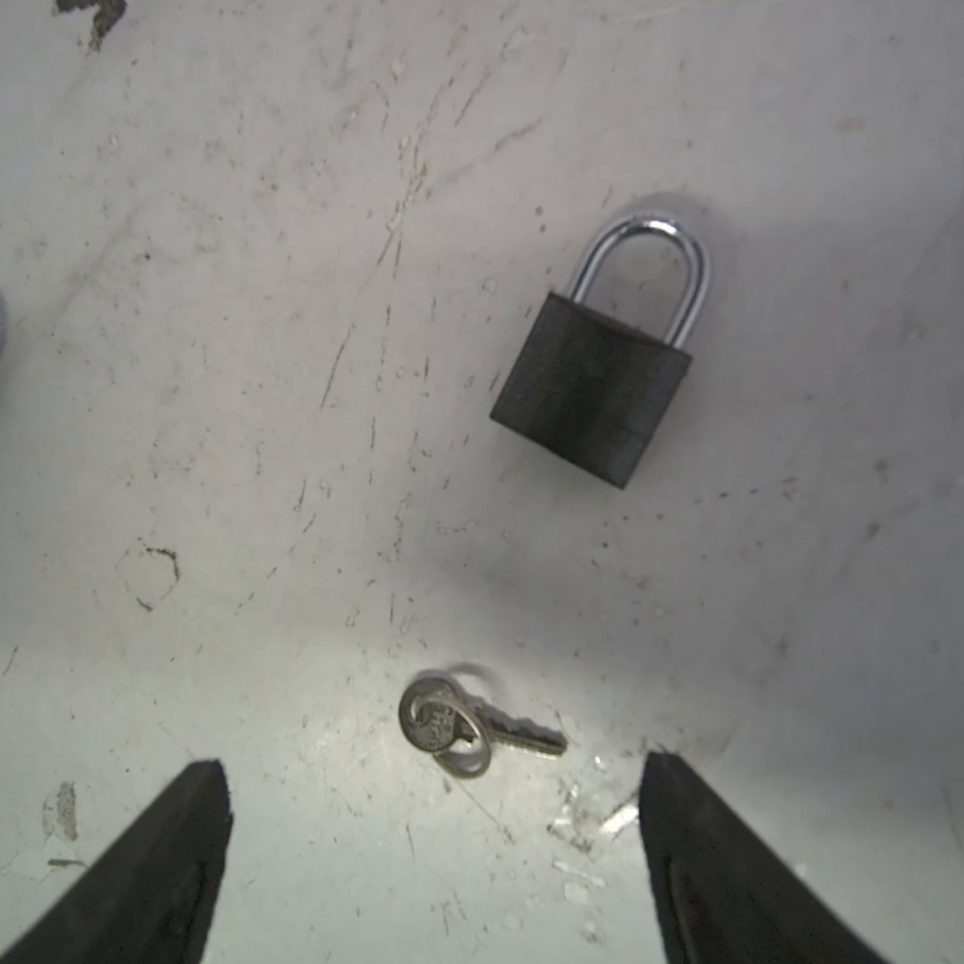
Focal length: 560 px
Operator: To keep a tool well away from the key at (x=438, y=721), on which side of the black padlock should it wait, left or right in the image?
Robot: right
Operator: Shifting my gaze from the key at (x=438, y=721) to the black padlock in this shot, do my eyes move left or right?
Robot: right
